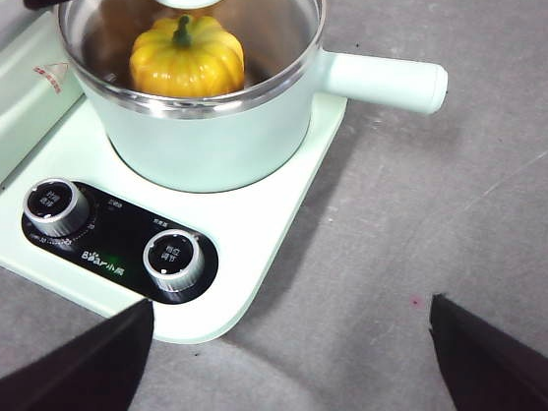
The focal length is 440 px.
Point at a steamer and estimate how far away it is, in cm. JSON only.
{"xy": [215, 138], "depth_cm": 25.7}
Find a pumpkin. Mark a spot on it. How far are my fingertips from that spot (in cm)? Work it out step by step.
Where the fingertips would meet: pixel (294, 311), depth ≈ 12.3 cm
Pumpkin: pixel (186, 57), depth ≈ 30.2 cm
Ahead = object depth - fingertip depth = 30.2 - 12.3 = 17.9 cm
Right of the fingertips ≈ -7.2 cm
Down from the fingertips ≈ -13.0 cm
Total distance = √(ahead² + right² + down²) = √(17.9² + (-7.2)² + (-13.0)²) = 23.3 cm
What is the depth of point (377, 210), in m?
0.375
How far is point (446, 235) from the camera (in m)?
0.367
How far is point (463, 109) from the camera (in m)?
0.435
